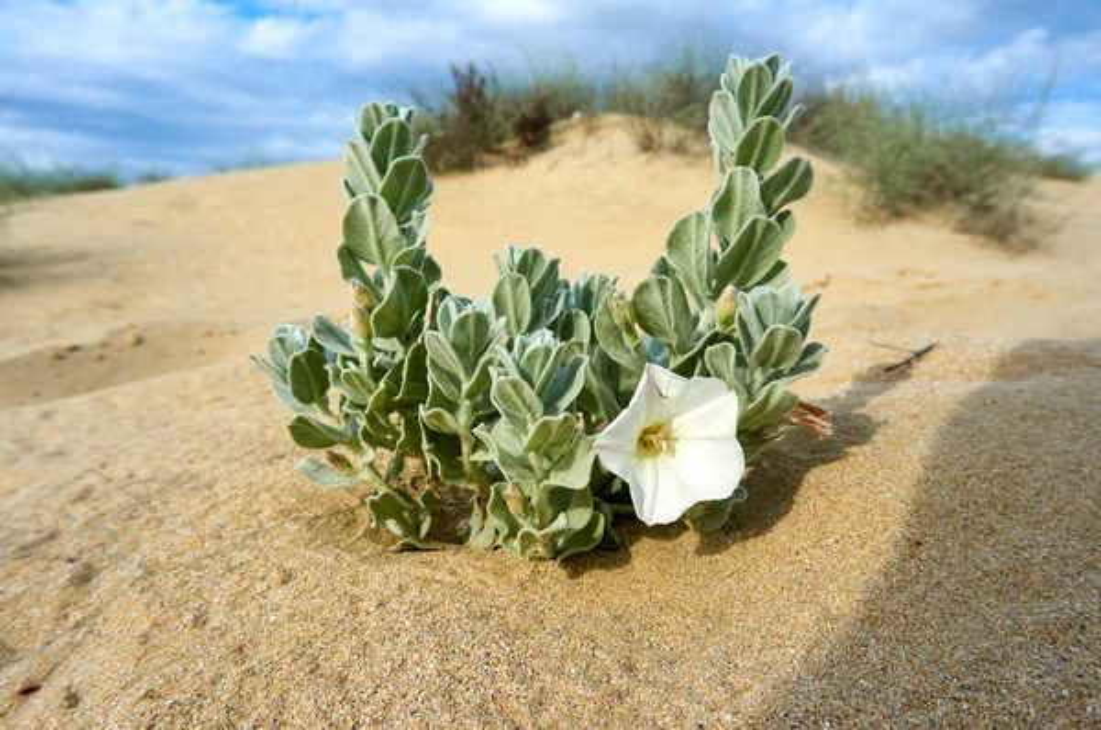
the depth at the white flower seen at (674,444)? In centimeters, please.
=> 26.0
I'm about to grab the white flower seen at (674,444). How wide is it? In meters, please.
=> 0.042
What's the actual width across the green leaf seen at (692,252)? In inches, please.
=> 0.5
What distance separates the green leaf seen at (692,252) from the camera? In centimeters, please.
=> 28.3
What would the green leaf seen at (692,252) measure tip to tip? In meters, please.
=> 0.026
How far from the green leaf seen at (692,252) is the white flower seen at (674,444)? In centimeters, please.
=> 6.3
